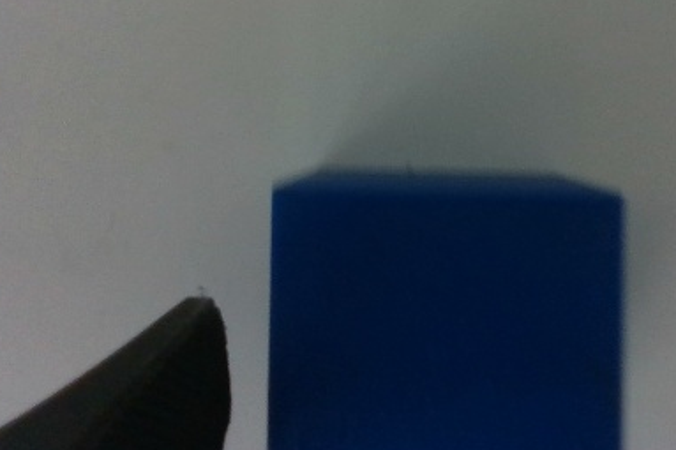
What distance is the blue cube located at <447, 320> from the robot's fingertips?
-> 0.8 centimetres
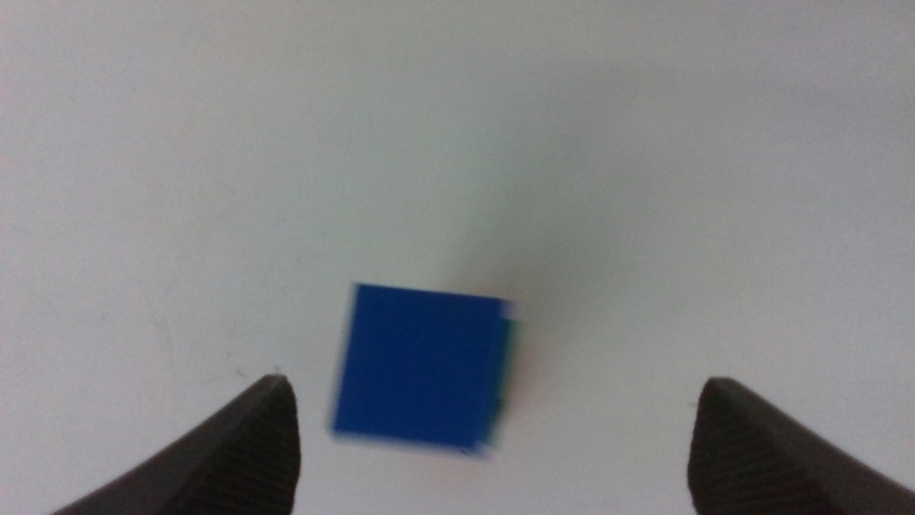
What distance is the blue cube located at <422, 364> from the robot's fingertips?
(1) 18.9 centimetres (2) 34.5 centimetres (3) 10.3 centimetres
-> (3)
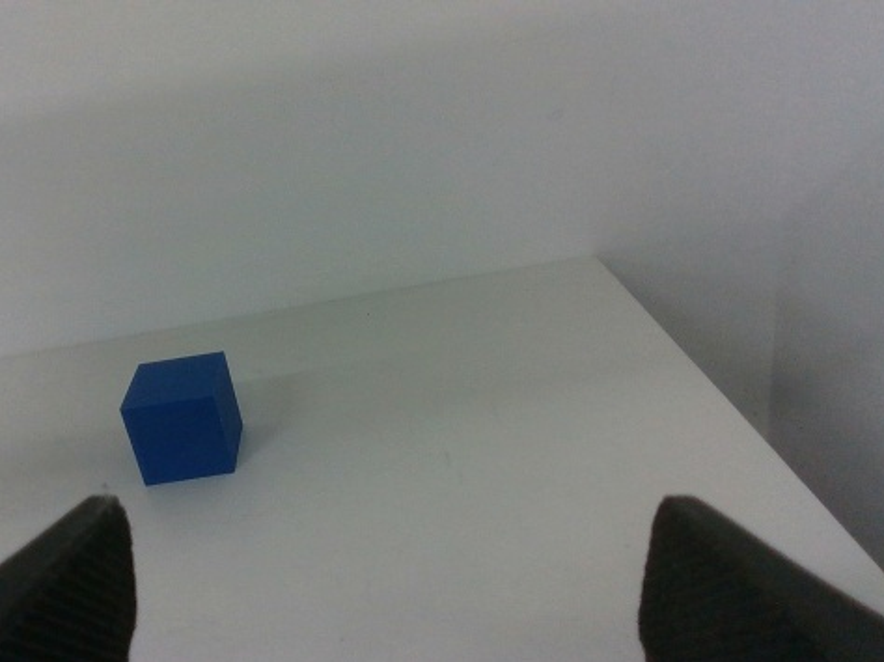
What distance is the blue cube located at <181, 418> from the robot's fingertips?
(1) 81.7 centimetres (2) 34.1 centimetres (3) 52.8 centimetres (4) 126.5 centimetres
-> (2)
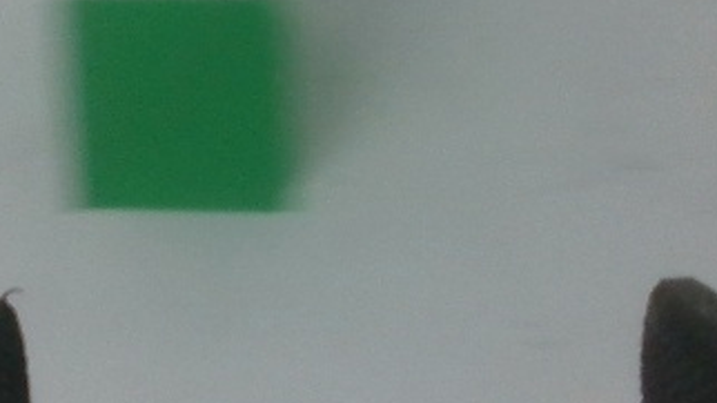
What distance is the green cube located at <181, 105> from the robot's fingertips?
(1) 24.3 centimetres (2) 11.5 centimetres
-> (2)
